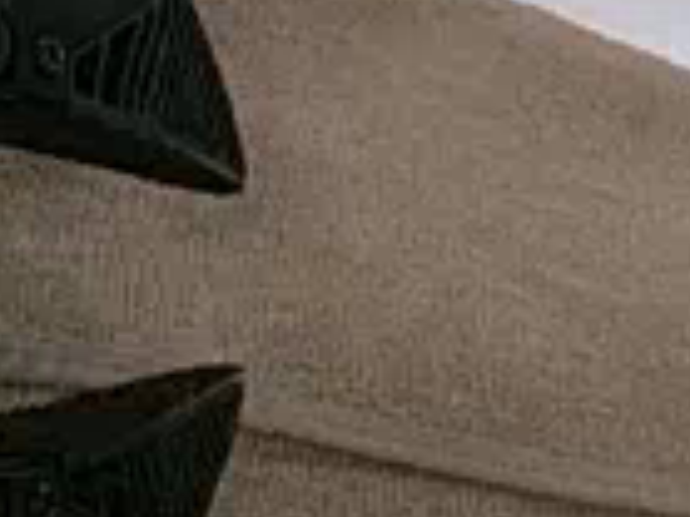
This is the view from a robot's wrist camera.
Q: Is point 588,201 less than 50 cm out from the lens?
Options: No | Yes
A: Yes
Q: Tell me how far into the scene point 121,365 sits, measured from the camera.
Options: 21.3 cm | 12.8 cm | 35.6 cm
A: 21.3 cm
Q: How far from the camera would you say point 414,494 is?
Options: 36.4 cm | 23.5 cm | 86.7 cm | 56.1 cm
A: 23.5 cm
